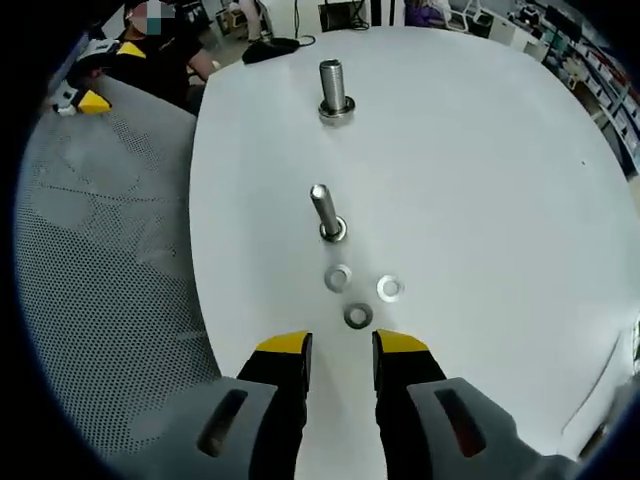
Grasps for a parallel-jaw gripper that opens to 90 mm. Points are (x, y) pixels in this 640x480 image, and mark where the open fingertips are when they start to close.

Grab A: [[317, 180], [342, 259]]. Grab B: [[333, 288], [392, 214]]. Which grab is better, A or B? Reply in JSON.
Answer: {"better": "A", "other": "misses"}

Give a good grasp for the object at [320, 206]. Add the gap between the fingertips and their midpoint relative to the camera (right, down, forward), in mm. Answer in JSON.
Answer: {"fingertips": [[303, 224], [352, 208]], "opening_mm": 30, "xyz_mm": [-4, -14, 124]}

